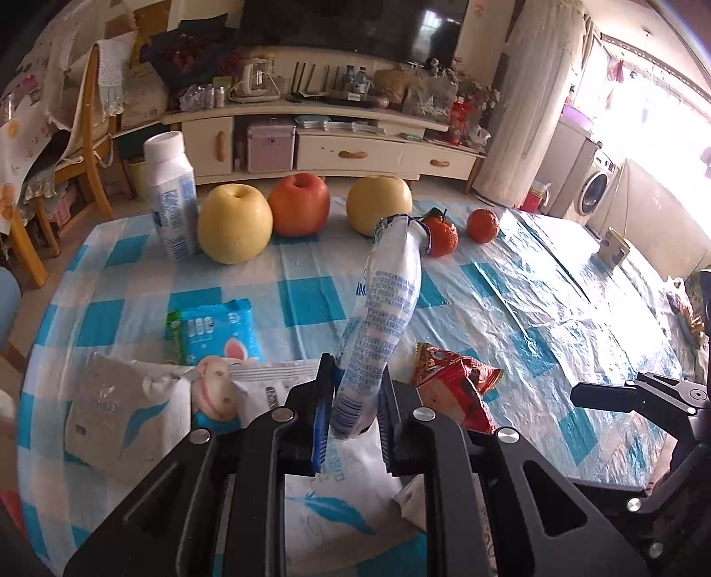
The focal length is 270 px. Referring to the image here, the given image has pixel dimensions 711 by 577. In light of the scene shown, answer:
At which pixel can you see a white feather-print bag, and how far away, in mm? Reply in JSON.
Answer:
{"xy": [342, 502], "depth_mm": 119}

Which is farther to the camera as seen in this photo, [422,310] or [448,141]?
[448,141]

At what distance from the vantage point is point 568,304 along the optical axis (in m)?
0.33

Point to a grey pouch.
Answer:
(111, 413)

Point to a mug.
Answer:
[613, 247]

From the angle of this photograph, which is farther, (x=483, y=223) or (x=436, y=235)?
(x=483, y=223)

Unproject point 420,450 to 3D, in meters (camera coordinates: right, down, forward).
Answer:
(0.018, 0.045, 0.068)

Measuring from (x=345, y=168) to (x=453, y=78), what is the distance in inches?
32.10

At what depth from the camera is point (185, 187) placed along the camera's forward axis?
0.21m

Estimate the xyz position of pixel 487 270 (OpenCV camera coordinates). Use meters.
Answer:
(0.175, -0.031, 0.341)

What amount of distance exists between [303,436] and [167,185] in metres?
0.24

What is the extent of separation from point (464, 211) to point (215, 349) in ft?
1.46

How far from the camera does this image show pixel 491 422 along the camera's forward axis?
0.16 metres

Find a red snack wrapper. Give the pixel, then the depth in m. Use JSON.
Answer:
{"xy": [453, 386], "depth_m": 0.174}

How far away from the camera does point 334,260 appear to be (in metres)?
0.30

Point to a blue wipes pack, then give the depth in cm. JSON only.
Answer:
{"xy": [209, 337], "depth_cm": 17.7}

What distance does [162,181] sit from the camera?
184 mm

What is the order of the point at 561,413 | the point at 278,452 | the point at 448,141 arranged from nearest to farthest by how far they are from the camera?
the point at 278,452 → the point at 561,413 → the point at 448,141

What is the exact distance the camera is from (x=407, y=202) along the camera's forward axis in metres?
0.31

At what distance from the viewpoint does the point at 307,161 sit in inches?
46.84

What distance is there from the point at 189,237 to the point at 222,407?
0.19 meters

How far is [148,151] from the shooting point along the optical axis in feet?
0.54

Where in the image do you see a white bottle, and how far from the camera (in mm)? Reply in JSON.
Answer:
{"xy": [171, 195], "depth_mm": 200}
